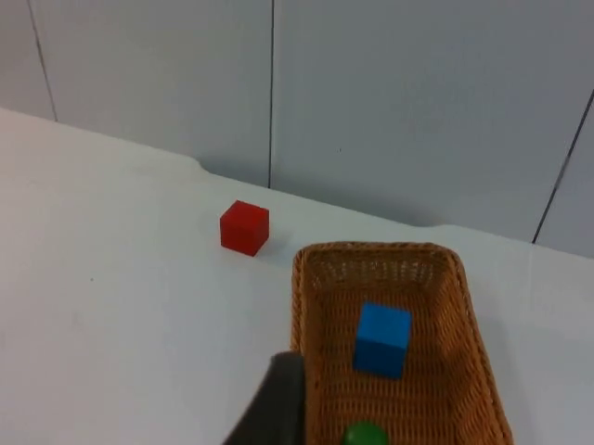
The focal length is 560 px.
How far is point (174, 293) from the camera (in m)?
0.681
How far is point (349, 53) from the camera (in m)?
0.707
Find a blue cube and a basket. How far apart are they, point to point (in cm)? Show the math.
Blue cube: at (380, 340), depth ≈ 55.2 cm
Basket: at (428, 394), depth ≈ 57.1 cm
Gap in the image plane ≈ 7.6 cm
Depth gap = 57.1 - 55.2 = 1.9 cm
Distance = √(gap in the image plane² + depth gap²) = √(7.6² + 1.9²) = 7.8 cm
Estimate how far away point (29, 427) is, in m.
0.537
